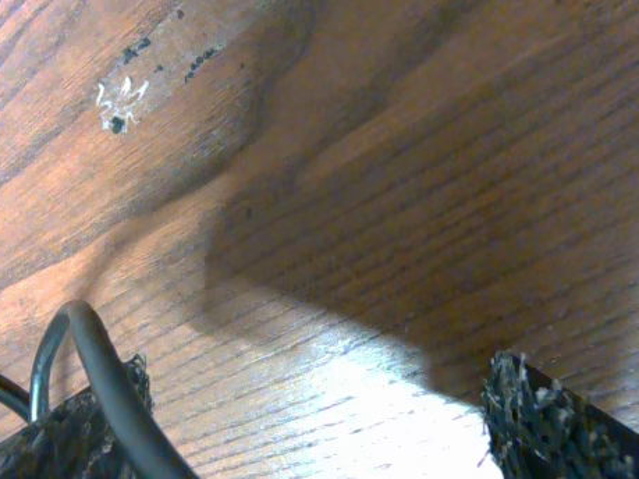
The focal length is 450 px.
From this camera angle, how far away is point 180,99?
0.109 m

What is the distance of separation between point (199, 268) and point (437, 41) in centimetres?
7.6

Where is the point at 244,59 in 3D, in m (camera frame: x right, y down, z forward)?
(-0.017, -0.041, 0.102)

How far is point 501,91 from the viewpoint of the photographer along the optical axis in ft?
0.285

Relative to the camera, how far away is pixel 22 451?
0.064 meters

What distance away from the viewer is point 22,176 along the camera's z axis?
0.130 metres

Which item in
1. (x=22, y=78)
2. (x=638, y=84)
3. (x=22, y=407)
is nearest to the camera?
(x=638, y=84)

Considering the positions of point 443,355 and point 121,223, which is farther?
point 121,223

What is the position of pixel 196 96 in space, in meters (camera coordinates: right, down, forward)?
(-0.030, -0.034, 0.108)

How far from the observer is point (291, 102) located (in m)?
0.101

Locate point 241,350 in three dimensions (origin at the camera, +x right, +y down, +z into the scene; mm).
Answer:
(-20, 28, 116)

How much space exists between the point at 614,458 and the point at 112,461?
0.080 m

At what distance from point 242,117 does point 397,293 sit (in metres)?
0.054

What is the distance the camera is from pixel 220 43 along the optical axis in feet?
0.340

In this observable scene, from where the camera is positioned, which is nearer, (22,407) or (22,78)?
(22,78)

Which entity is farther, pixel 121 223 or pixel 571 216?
pixel 121 223

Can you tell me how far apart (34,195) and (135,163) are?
39 mm

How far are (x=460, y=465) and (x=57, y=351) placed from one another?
11.9cm

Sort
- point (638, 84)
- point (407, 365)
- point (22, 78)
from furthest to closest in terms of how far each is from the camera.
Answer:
point (22, 78), point (407, 365), point (638, 84)

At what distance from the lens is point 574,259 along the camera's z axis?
0.288 ft

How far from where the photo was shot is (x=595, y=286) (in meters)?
0.087

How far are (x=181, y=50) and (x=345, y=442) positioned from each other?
0.103 metres

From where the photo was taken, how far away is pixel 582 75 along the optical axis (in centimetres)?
8.2
